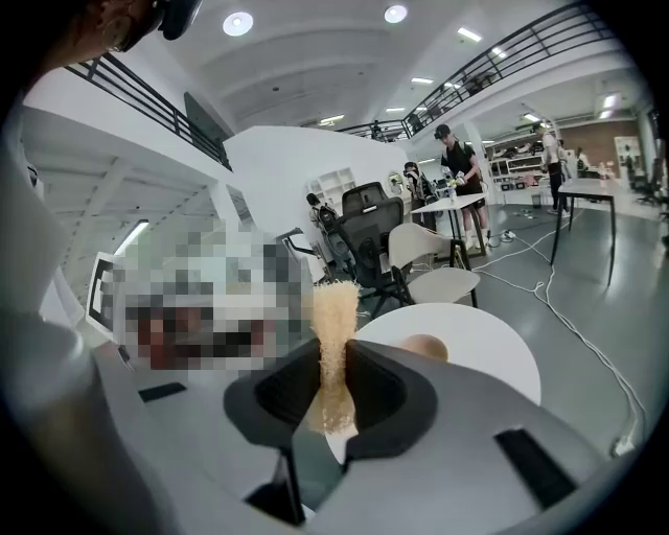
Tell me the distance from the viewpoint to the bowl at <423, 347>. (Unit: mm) Around 307 millimeters.
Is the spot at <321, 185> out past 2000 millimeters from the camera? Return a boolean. True
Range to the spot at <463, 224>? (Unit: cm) Around 184.5 centimeters.
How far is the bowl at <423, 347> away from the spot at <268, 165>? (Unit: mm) Around 3752 millimeters.
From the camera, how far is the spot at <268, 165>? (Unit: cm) Around 282.7 centimeters.
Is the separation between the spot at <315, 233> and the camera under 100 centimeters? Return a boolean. False
